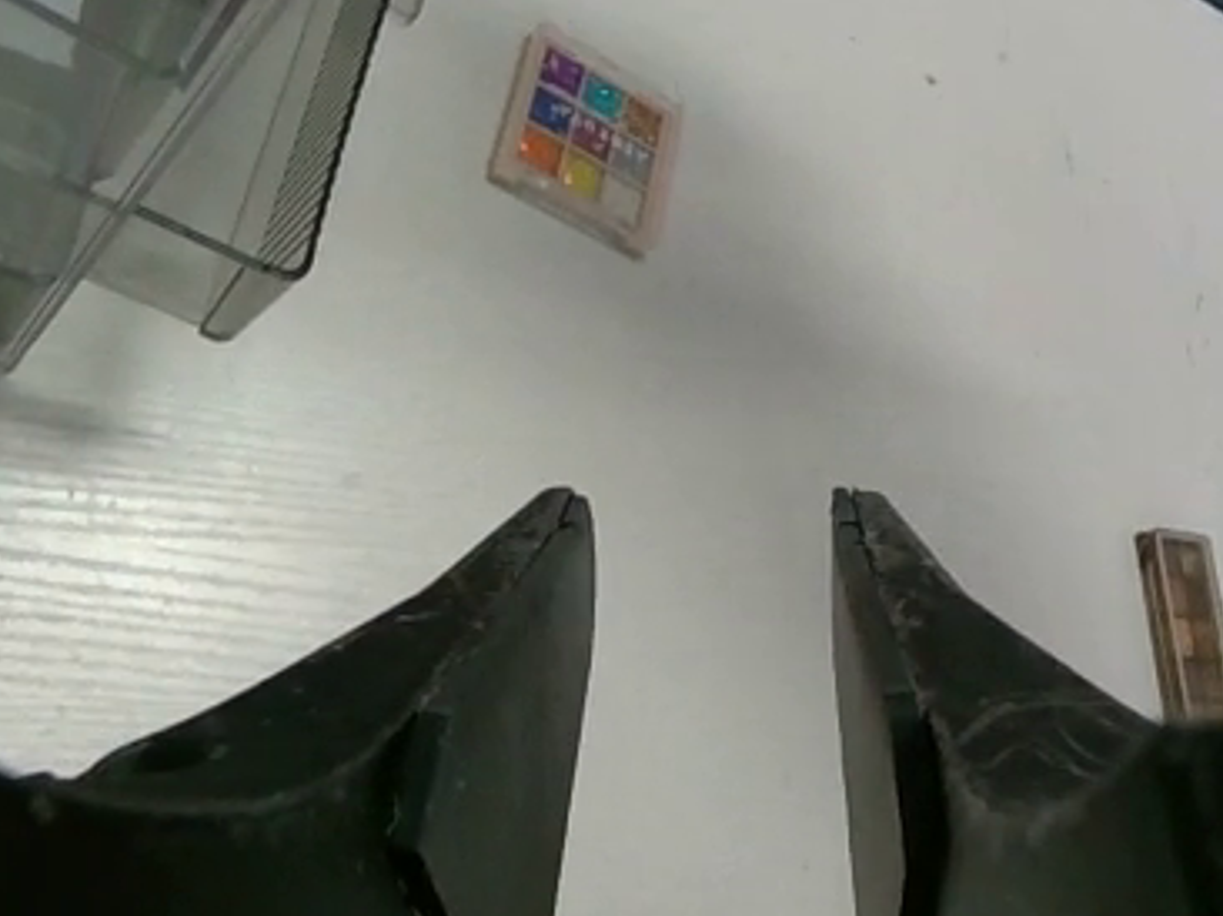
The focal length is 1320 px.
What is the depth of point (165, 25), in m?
0.237
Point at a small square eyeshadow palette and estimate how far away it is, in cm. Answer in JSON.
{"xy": [586, 148], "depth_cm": 50.7}
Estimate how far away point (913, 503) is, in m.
0.571
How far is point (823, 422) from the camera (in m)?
0.550
